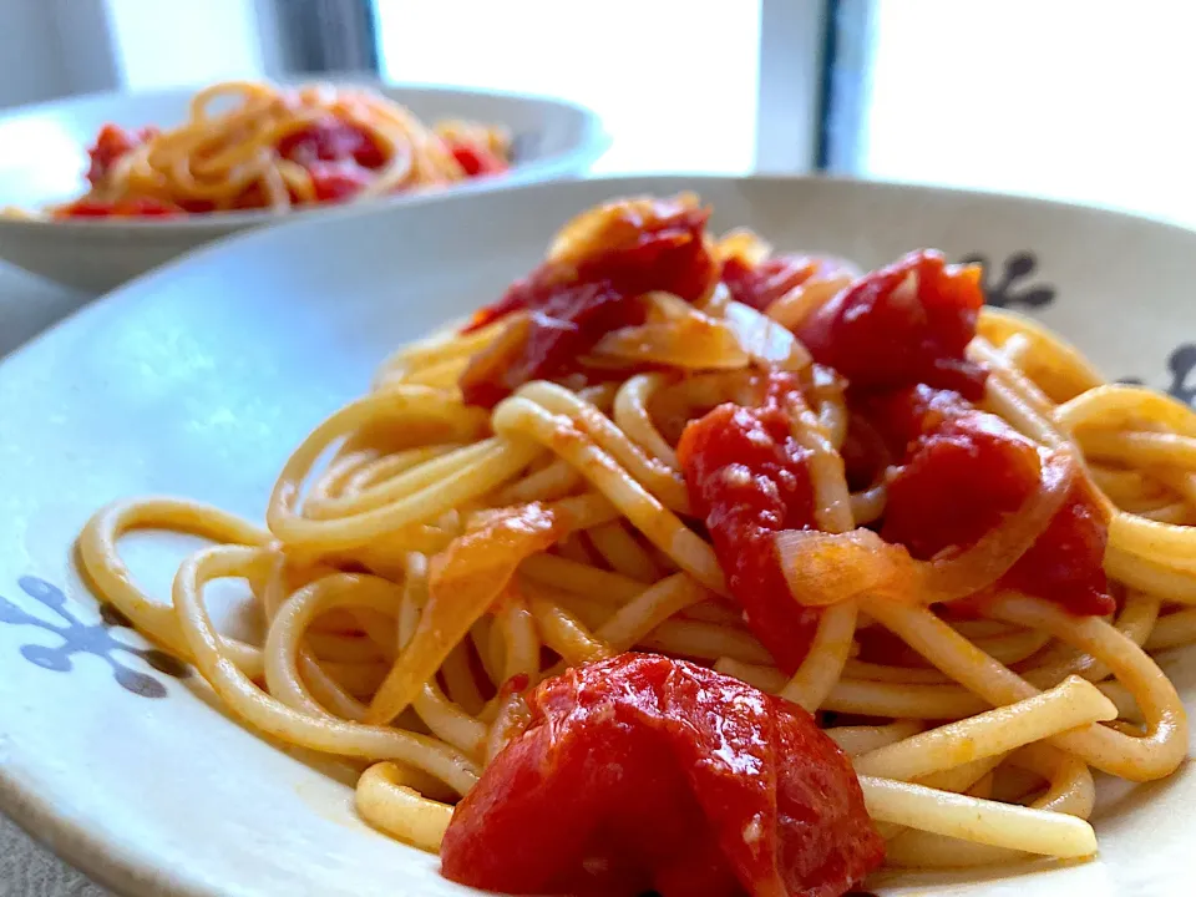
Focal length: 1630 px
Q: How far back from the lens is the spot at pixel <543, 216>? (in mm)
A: 314
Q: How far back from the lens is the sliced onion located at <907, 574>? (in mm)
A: 213
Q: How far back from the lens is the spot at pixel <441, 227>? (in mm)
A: 307
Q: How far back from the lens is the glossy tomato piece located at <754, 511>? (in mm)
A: 216
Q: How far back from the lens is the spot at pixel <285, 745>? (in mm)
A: 207
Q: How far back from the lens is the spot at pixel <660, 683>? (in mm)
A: 193
